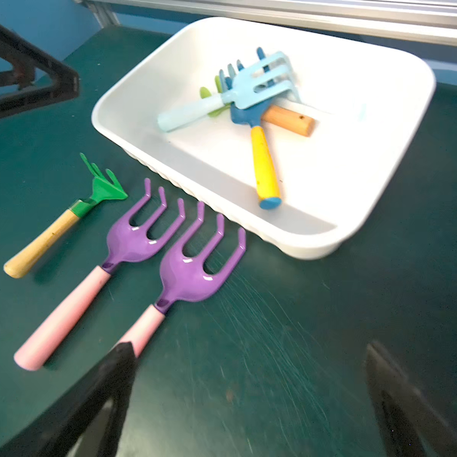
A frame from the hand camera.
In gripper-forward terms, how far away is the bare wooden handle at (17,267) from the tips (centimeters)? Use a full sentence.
The gripper's remaining advance to be level with the bare wooden handle at (17,267) is 17.5 cm.

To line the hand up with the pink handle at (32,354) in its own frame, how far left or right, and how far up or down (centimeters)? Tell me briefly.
The gripper should go 20.3 cm left and 13.0 cm down.

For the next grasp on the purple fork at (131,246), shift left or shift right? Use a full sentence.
To grasp the purple fork at (131,246), the jaws have to slide left.

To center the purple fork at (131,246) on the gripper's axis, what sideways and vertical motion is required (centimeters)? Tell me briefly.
Shift 13.3 cm left and 7.3 cm down.

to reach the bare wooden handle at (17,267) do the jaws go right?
Nope

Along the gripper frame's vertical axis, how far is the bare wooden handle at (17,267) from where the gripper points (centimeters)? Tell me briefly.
The gripper should go 9.1 cm down.

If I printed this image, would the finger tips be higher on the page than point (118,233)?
Nope.

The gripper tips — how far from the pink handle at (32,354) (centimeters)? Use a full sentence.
From the fingertips, the distance to the pink handle at (32,354) comes to 26.1 cm.

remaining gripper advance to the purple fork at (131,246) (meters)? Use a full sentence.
The along-axis distance from the fingertips to the purple fork at (131,246) works out to 0.191 m.

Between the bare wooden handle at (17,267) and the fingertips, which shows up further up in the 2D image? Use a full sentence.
In the 2D image, the bare wooden handle at (17,267) appears further up.

